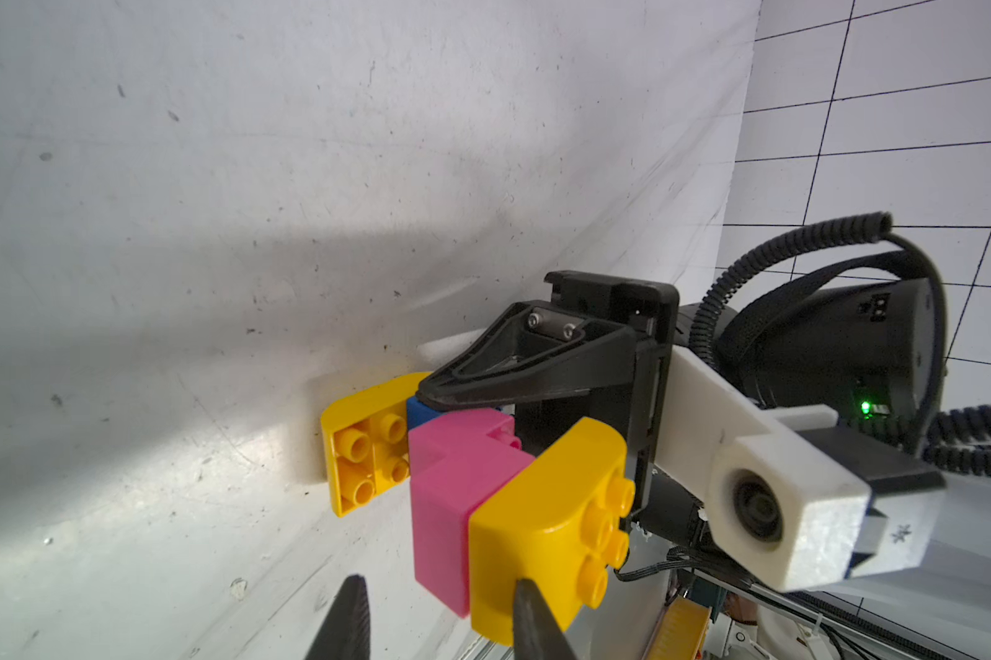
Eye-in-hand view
Fingertips to the pink brick at [444, 504]: how far? I need it in metres. Round it. Answer: 0.02m.
What is the depth value of the top yellow brick at [546, 535]? I need it in metres. Round it. Answer: 0.09m.
Find the gripper displacement, left-right and up-down in the camera view, that aligns it with the top yellow brick at [546, 535]. I need it in metres. Round it. Answer: 0.02m right, then 0.02m up.
